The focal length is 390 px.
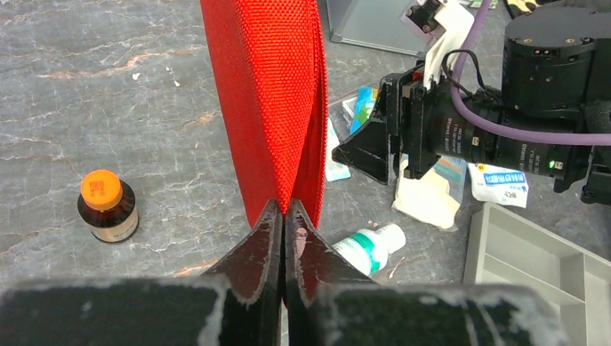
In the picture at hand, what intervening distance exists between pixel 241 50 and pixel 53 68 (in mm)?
397

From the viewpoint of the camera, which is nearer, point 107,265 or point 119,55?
point 107,265

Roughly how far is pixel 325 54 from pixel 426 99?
270 mm

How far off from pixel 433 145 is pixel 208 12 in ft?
0.781

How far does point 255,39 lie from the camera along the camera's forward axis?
0.121 meters

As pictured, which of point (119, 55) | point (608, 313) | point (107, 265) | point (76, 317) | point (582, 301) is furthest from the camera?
point (608, 313)

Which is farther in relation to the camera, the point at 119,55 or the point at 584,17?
the point at 119,55

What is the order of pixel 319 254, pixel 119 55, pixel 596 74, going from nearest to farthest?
pixel 319 254 → pixel 596 74 → pixel 119 55

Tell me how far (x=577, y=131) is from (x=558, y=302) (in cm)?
33.2

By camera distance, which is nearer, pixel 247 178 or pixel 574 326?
pixel 247 178

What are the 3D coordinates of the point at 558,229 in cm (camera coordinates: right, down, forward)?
(35.6, 8.0, 55.4)

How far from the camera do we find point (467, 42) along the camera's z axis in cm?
30.6

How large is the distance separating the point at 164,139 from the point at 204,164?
52mm

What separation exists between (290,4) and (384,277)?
373mm

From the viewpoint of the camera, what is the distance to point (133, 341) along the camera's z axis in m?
0.030

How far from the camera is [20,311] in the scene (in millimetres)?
31

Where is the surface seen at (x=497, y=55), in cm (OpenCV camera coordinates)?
(33.5, -20.5, 67.5)

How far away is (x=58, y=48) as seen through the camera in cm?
42.5

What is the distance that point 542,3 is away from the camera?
77.9cm

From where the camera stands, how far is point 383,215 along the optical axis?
47.2 centimetres

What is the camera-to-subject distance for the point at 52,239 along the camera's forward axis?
0.349 meters

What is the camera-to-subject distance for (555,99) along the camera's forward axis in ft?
0.823

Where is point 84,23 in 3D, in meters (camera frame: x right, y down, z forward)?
(-0.269, -0.182, 0.448)
